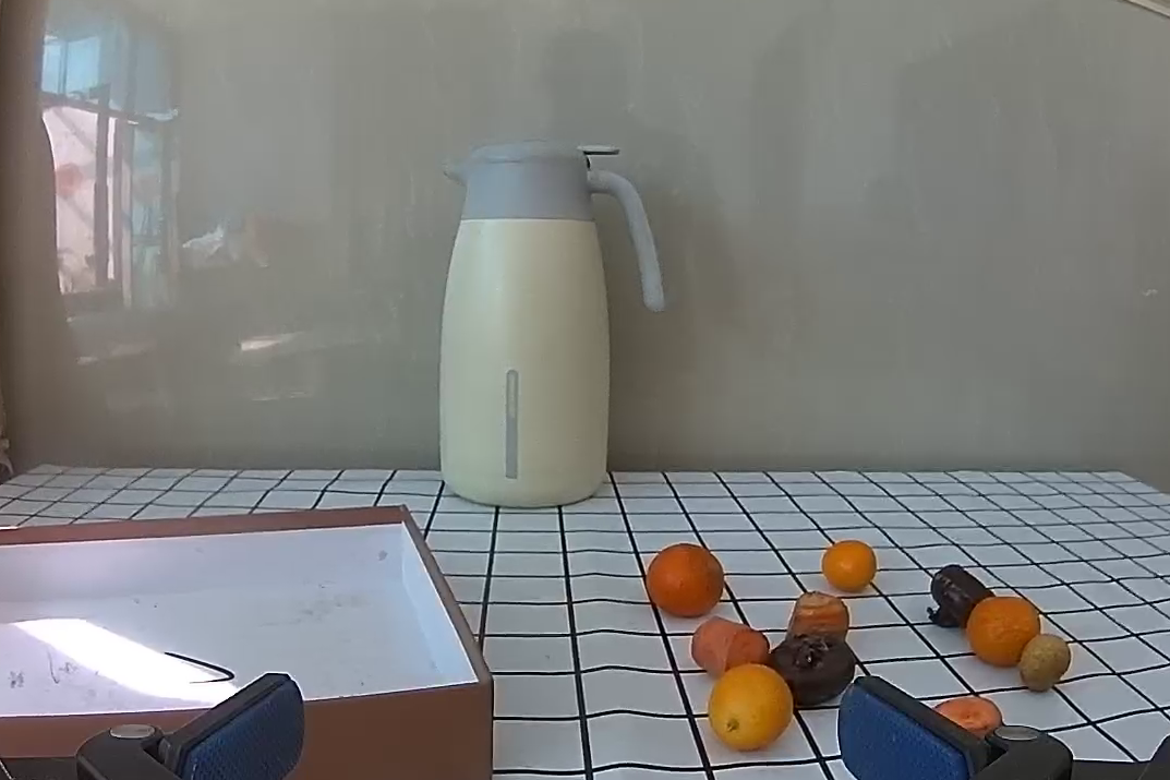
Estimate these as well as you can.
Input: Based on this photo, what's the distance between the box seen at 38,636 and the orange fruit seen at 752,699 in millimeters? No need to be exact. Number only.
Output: 352
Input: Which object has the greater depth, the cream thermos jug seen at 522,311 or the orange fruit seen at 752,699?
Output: cream thermos jug
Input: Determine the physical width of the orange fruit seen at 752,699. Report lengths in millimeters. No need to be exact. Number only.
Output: 34
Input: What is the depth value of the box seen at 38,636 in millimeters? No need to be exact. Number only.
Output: 355
